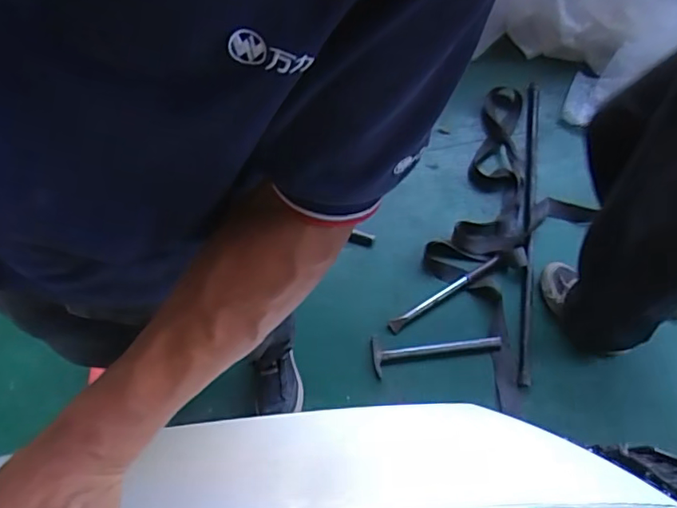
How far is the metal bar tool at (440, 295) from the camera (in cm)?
139.5
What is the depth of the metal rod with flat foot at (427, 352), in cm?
132.5
